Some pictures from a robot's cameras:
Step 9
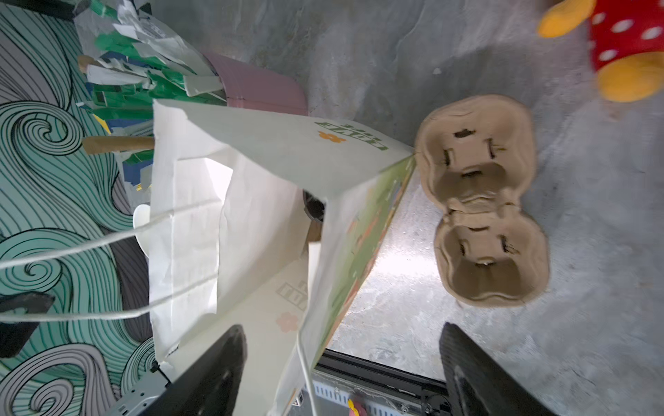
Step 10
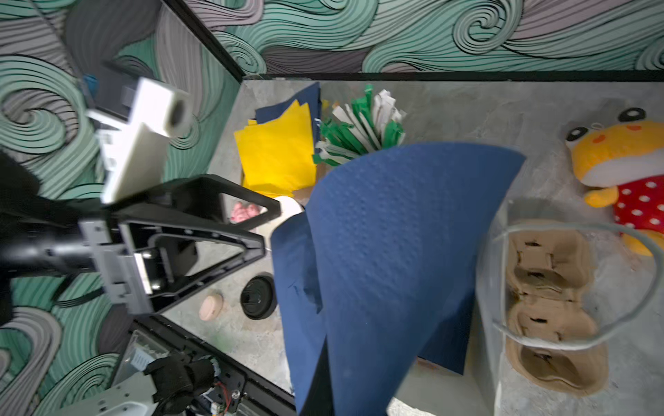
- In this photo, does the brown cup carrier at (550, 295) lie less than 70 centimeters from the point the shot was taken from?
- yes
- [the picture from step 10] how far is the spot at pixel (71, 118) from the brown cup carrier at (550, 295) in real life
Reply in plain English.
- Straight line: 92.9 centimeters.
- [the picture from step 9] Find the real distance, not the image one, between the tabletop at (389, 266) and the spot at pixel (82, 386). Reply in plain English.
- Approximately 86.1 centimeters.
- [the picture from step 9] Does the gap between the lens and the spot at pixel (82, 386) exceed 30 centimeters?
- yes
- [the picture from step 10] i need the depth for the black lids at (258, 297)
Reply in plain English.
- I'd say 52.2 centimeters.
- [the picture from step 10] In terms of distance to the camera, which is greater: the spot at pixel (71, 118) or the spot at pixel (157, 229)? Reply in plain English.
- It would be the spot at pixel (71, 118).
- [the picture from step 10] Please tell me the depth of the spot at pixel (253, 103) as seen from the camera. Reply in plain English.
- Close to 74.1 centimeters.
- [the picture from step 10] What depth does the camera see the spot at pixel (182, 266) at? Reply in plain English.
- About 17.3 centimeters from the camera.
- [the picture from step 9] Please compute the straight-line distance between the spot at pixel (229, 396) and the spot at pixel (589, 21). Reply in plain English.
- 36.8 centimeters or so.
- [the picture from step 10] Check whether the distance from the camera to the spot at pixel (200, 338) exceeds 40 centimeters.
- yes
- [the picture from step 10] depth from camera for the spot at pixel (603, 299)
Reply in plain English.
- I'd say 36.2 centimeters.
